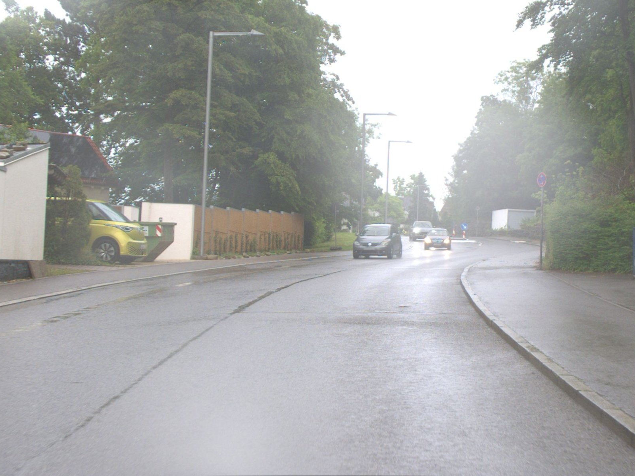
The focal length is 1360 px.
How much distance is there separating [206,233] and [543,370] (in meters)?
36.0

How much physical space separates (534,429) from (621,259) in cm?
2852

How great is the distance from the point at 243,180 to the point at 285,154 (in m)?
6.20

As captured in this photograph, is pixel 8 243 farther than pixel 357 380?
Yes

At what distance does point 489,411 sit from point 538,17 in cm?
3542

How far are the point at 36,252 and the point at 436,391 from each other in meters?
18.1

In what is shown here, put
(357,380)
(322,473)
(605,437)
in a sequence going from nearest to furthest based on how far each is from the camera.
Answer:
(322,473)
(605,437)
(357,380)

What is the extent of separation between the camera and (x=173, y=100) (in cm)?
6271

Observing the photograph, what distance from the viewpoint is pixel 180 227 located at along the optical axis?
42843 mm

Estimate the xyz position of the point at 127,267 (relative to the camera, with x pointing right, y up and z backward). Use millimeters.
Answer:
(-4945, -757, -35505)

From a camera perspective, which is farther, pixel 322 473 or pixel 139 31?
pixel 139 31

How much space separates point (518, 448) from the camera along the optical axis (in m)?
9.13

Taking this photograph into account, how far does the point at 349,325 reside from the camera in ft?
61.0

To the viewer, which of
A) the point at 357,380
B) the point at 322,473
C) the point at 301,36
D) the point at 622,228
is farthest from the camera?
the point at 301,36

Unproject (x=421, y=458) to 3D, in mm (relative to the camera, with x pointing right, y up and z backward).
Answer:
(664, -1397, -8673)

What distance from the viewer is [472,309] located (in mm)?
22494

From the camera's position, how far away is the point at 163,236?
138 feet

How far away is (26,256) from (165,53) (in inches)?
1412

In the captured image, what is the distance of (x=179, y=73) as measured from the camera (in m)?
62.7

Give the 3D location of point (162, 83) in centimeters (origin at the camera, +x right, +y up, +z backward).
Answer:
(-759, 755, -6658)

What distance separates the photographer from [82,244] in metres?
37.3

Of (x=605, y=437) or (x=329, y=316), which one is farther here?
(x=329, y=316)

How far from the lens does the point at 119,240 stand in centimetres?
3900
